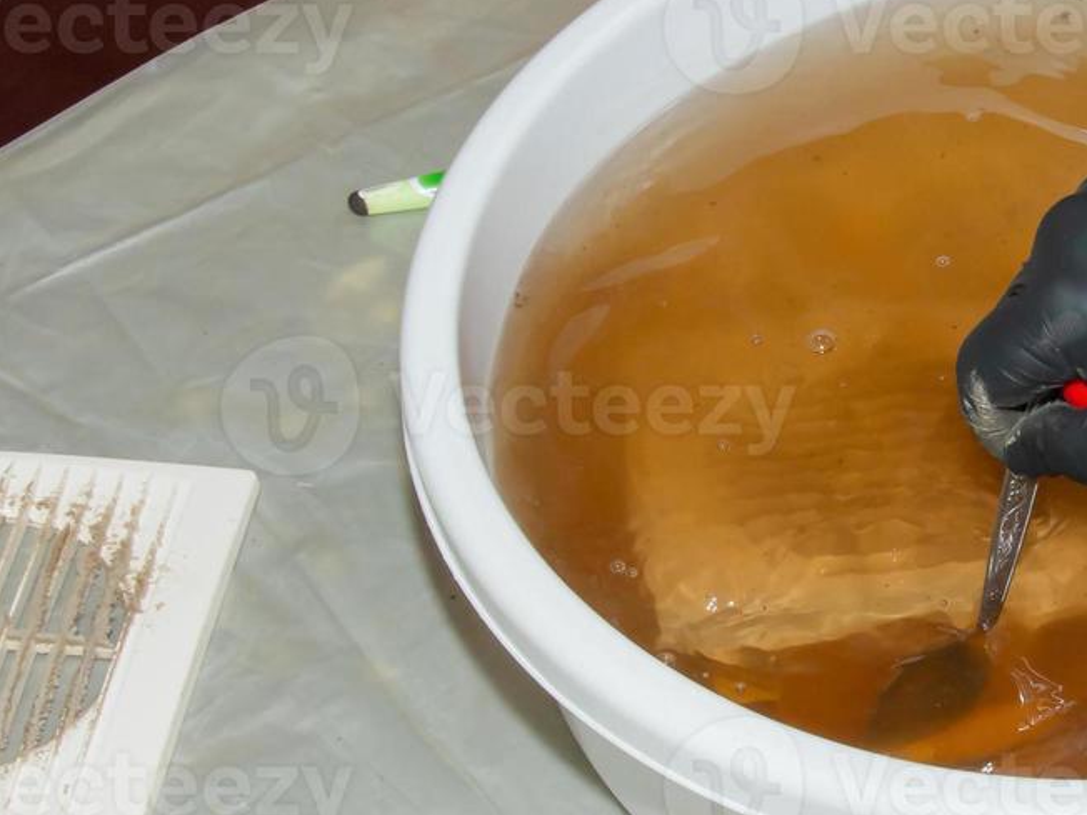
Query: More than 40 centimeters between the camera and the metal spoon? (Y/N)
Result: Y
Query: Please tell me the depth of the white rim of basin as seen from the camera. Answer in cm. No need to be exact. Just the number.
Result: 79
Query: Point x=187, y=502 — depth, in cm? No need to be exact. Just the number.
Result: 106
Query: If I'm looking through this camera, how far away is point x=1016, y=564, in cm? No need to be exact. Just the number.
Result: 97
Query: Give me the depth of point x=787, y=360. Answer in cm. No need to be exact. Just the number.
Result: 103
Query: Give me the range from the camera to point x=385, y=630. Answer in cm. No need to be exact. Just the number.
Result: 104
Query: Based on this photo, what's the distance between the metal spoon at pixel x=966, y=652 and the white rim of basin at pixel x=1007, y=800, in cm? No need to be exact. Just the number.
Result: 16
